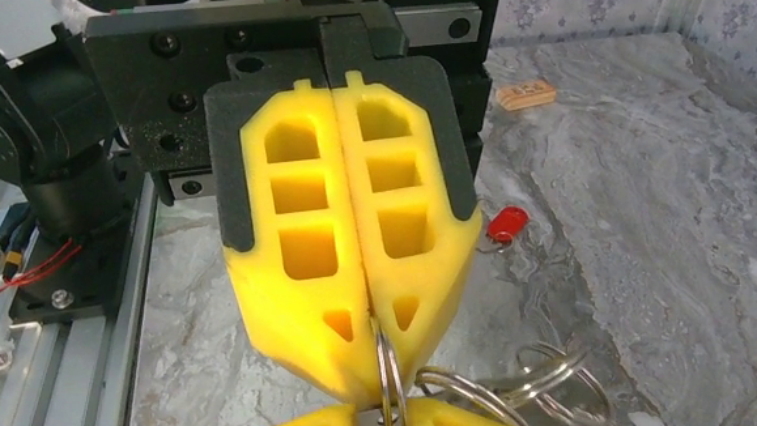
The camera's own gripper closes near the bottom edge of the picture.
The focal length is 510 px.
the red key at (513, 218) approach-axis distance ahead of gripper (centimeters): 31
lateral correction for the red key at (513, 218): right
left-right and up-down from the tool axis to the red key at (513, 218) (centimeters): right: 11, then down: 10
